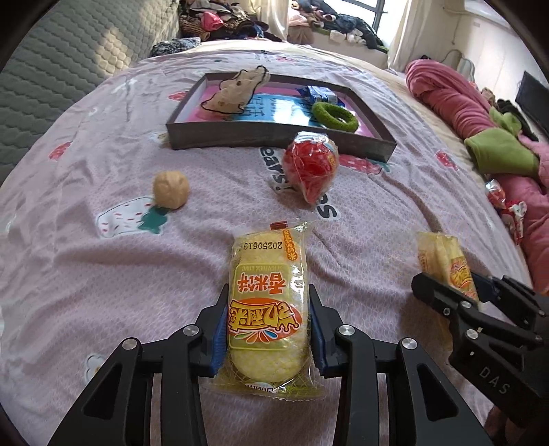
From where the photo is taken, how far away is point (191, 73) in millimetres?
380

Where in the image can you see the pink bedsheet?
(86,274)

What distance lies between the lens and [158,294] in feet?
0.410

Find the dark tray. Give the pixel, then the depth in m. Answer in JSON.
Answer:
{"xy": [384, 145], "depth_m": 0.238}

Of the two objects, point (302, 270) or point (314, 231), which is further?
point (314, 231)

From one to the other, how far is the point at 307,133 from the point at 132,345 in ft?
0.648

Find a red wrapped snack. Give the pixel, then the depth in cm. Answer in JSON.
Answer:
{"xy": [310, 165], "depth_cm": 16.1}

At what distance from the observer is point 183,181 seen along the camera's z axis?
163 mm

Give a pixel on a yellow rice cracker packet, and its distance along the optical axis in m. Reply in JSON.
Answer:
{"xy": [268, 302], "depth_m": 0.094}

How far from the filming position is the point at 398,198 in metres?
0.204

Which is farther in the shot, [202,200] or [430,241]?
[202,200]

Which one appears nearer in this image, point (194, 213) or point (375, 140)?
point (194, 213)

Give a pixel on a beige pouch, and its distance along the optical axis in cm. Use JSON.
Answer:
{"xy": [237, 89], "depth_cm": 23.0}

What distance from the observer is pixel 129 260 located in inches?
5.22

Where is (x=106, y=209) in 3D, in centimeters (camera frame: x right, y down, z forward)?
(-15.8, -2.5, 15.6)

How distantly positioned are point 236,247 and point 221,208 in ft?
0.225

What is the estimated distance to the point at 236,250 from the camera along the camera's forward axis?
11.4cm

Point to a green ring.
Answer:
(334,116)

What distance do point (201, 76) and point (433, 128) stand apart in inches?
25.55

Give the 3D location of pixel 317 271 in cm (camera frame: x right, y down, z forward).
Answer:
(3.1, 2.5, 14.2)

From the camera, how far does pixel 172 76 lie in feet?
1.225

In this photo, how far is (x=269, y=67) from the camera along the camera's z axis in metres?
0.431
